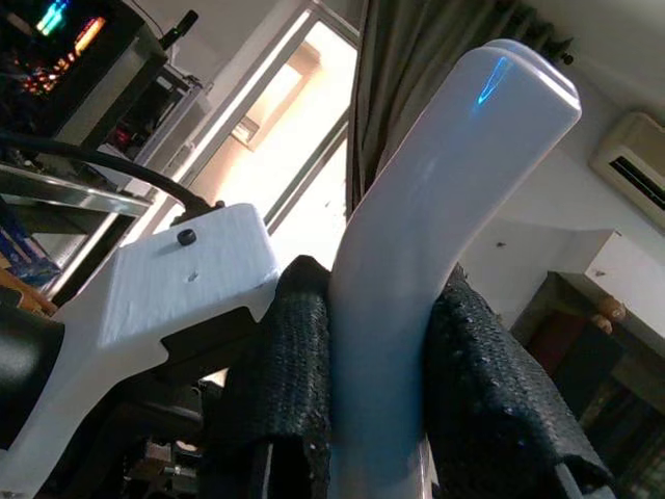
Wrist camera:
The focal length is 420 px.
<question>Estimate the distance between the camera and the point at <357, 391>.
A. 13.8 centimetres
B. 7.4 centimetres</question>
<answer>B</answer>
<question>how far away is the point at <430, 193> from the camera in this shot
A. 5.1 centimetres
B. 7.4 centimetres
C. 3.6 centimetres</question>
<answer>B</answer>
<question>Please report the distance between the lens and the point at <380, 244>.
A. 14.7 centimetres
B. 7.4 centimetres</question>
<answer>B</answer>
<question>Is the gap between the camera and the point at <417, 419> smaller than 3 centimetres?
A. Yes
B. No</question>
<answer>B</answer>
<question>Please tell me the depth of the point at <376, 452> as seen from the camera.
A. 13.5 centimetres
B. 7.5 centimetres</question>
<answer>B</answer>
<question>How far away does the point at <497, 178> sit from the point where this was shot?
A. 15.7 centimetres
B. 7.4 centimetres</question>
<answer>B</answer>
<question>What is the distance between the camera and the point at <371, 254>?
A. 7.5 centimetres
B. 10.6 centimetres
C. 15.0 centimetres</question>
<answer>A</answer>
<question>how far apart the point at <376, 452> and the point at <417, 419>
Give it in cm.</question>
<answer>0.9 centimetres.</answer>
